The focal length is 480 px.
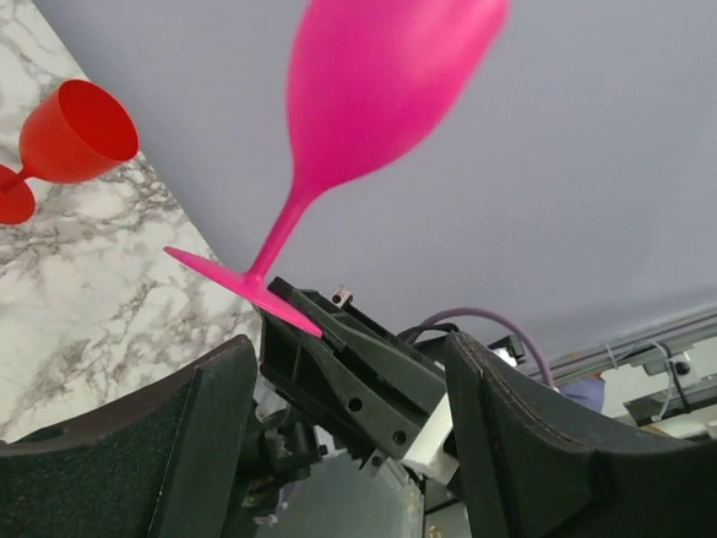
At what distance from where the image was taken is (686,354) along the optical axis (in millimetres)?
767

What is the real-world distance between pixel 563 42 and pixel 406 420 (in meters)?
0.57

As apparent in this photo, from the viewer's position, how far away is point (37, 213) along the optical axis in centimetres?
55.6

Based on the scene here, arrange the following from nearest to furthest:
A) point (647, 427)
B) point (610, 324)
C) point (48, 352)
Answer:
point (48, 352) < point (647, 427) < point (610, 324)

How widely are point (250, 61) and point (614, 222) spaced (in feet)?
1.96

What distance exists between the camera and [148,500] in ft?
0.25

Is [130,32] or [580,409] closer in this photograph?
[580,409]

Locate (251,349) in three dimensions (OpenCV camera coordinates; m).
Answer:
(-0.032, 0.024, 0.144)

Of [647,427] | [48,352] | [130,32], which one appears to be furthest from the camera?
[130,32]

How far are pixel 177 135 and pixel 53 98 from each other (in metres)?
0.35

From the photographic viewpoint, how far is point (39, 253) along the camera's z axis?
1.767ft

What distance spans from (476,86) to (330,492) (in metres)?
0.69

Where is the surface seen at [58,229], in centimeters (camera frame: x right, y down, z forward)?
(-35.3, -4.6, 57.1)

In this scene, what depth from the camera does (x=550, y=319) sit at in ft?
2.68

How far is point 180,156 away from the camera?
793 mm

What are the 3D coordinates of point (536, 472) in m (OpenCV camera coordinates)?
(0.026, 0.030, 0.069)

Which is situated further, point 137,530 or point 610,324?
point 610,324

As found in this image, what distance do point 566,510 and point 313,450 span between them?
0.56m

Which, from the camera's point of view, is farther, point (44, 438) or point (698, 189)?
point (698, 189)

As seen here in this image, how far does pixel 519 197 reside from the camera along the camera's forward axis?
73.1cm

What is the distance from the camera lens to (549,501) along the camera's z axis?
0.210 ft

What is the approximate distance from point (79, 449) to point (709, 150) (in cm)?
81.2

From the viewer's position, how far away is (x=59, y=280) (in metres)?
0.55
